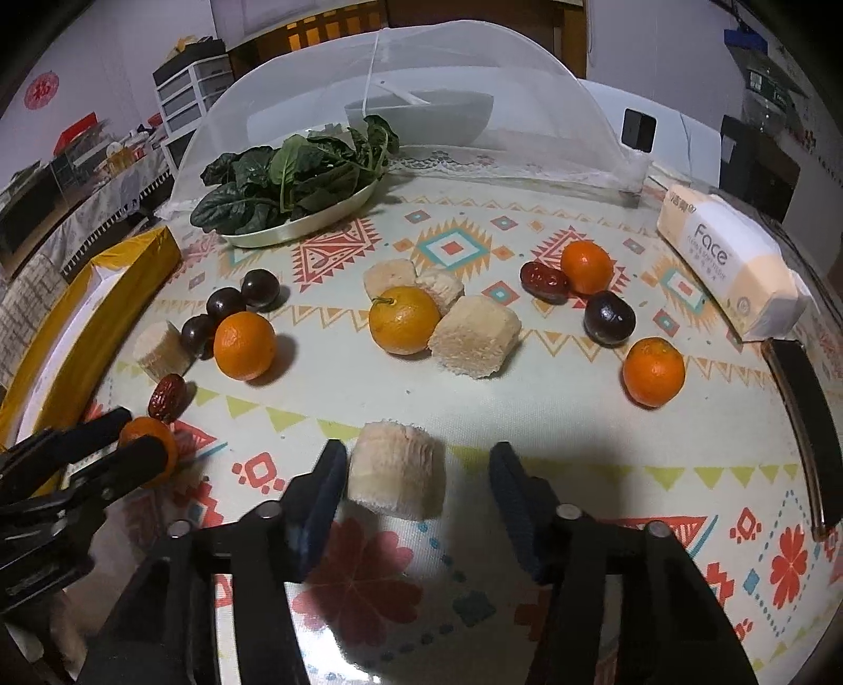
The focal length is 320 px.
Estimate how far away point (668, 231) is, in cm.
20.3
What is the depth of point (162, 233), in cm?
23.3
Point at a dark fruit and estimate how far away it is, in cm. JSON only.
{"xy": [610, 320], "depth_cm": 14.2}
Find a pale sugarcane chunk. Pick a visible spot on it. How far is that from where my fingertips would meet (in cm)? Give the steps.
Where the fingertips would meet: at (419, 453), depth ≈ 12.9 cm
Pale sugarcane chunk: at (475, 336), depth ≈ 13.2 cm
Forward = object depth - fingertip depth = 13.2 - 12.9 = 0.3 cm
Right of the fingertips ≈ 2.3 cm
Down from the fingertips ≈ -4.8 cm
Distance = √(forward² + right² + down²) = √(0.3² + 2.3² + (-4.8)²) = 5.3 cm
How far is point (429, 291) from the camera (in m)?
0.154
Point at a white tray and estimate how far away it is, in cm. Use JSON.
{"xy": [309, 224], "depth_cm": 23.4}
